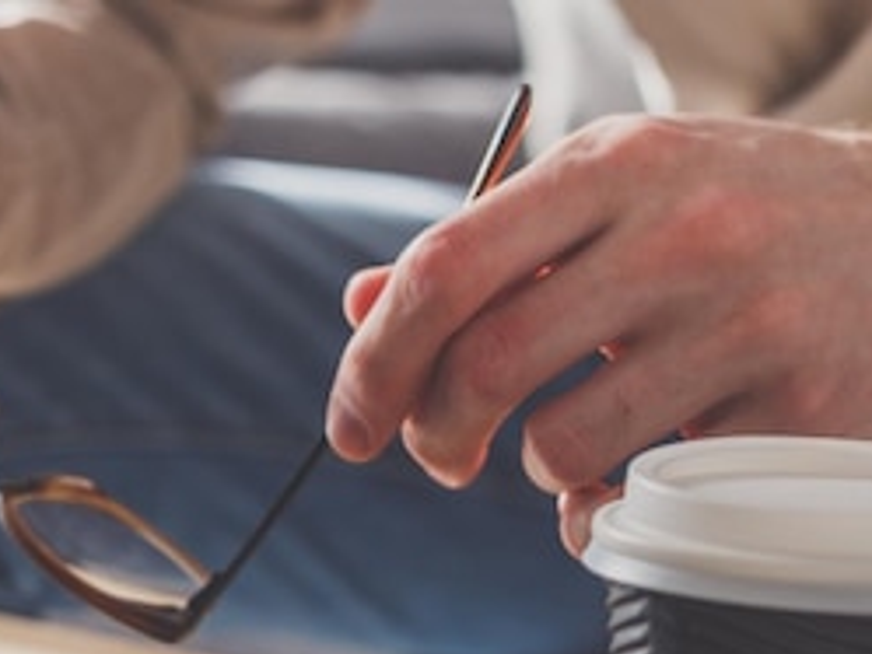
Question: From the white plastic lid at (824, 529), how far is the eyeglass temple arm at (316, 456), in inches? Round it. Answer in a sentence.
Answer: As the crow flies, the white plastic lid at (824, 529) to the eyeglass temple arm at (316, 456) is 8 inches.

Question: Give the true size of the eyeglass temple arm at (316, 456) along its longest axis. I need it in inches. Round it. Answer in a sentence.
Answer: The length of the eyeglass temple arm at (316, 456) is about 5 inches.

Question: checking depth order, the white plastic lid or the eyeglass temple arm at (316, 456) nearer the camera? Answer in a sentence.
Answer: The nearer to the camera, of the white plastic lid and the eyeglass temple arm at (316, 456), is the white plastic lid.

